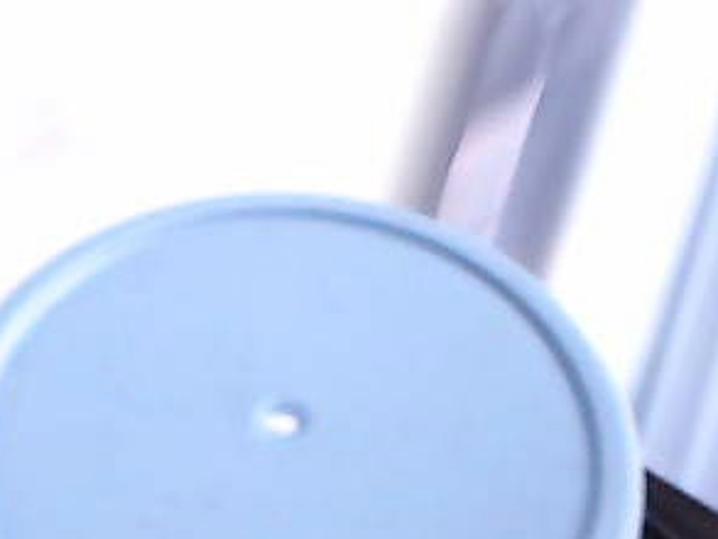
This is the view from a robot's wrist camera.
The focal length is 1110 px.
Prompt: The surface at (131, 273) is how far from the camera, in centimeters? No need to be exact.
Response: Looks like 10 cm.

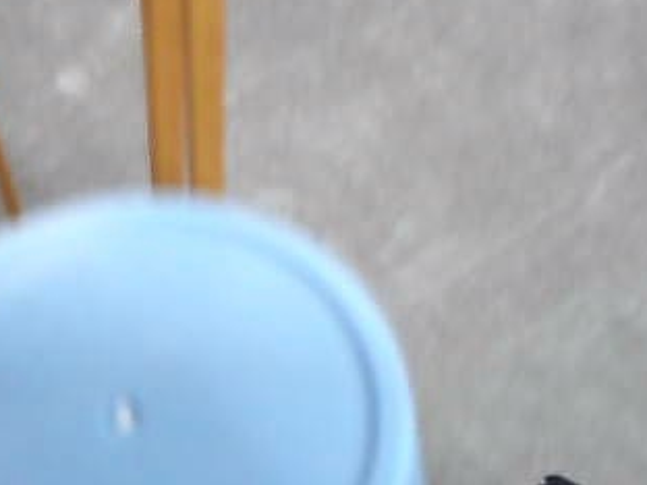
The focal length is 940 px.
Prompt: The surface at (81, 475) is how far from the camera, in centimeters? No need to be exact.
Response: Looks like 9 cm.

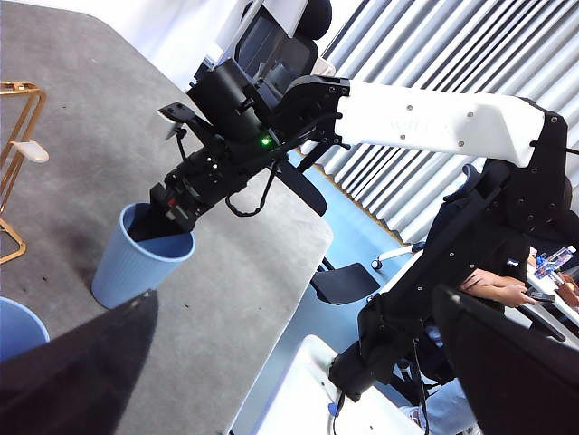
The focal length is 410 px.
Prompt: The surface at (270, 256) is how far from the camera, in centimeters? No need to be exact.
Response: Looks like 73 cm.

